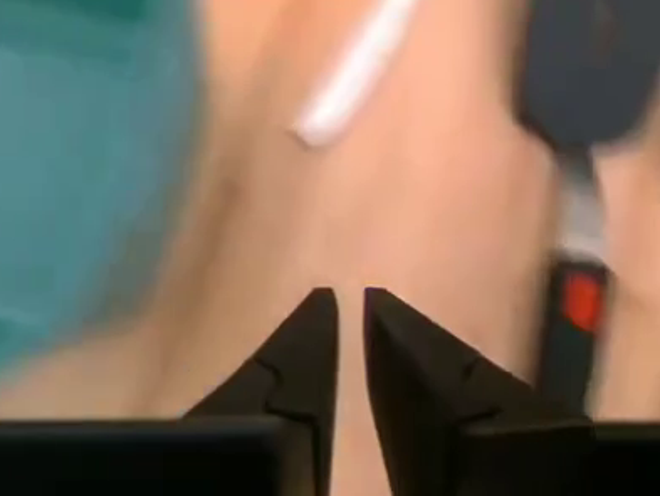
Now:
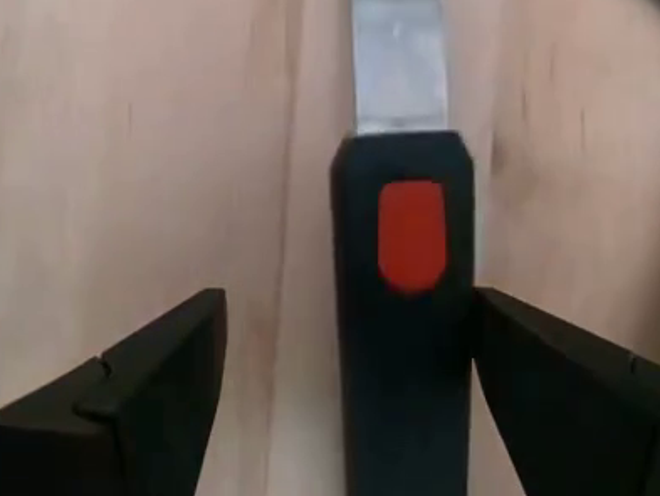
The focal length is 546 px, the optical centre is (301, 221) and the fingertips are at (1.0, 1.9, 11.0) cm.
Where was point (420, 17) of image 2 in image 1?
[592, 210]
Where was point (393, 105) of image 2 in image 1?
[579, 244]
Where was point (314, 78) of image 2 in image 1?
[529, 230]
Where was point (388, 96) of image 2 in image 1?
[576, 240]
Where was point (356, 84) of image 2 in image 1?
[560, 233]
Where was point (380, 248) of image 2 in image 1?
[566, 302]
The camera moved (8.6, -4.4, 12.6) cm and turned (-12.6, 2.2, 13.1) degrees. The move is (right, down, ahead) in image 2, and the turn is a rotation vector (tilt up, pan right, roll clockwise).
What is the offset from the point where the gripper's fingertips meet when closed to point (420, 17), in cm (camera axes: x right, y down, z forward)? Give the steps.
In image 1: (592, 210)
Lens distortion: small
Corrected for the turn = (592, 210) rotated by (12.6, -2.2, -13.1) degrees = (553, 24)
Disparity in x = 553 - 420 = 133 px
Pixels from centre = 553 - 301 = 252 px
Depth = (focal length · move right - pixels from centre · move ahead) / disparity = (546 · 8.6 - 252 · 12.6) / 133 = (4695.6 - 3175.2) / 133 = 1520.4 / 133 = 11.4 cm
Right of the camera = (x - centre x) · depth / focal length = (420 - 301) · 11.4 / 546 = 2.5 cm
Down from the camera = (y - centre y) · depth / focal length = (17 - 221) · 11.4 / 546 = -4.3 cm
From the fingertips = (right, down, depth) - fingertips = (2.5, -4.3, 11.4) - (1.0, 1.9, 11.0) = (1.5, -6.2, 0.4) cm
Would closing now pinch that exact spot? no
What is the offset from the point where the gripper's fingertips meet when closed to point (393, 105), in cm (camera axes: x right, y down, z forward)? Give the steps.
In image 1: (579, 244)
Lens distortion: small
Corrected for the turn = (579, 244) rotated by (12.6, -2.2, -13.1) degrees = (545, 62)
Disparity in x = 545 - 393 = 152 px
Pixels from centre = 545 - 301 = 244 px
Depth = (focal length · move right - pixels from centre · move ahead) / disparity = (546 · 8.6 - 244 · 12.6) / 152 = (4695.6 - 3074.4) / 152 = 1621.2 / 152 = 10.7 cm
Right of the camera = (x - centre x) · depth / focal length = (393 - 301) · 10.7 / 546 = 1.8 cm
Down from the camera = (y - centre y) · depth / focal length = (105 - 221) · 10.7 / 546 = -2.3 cm
From the fingertips = (right, down, depth) - fingertips = (1.8, -2.3, 10.7) - (1.0, 1.9, 11.0) = (0.8, -4.2, -0.3) cm
Would closing now pinch that exact spot? no
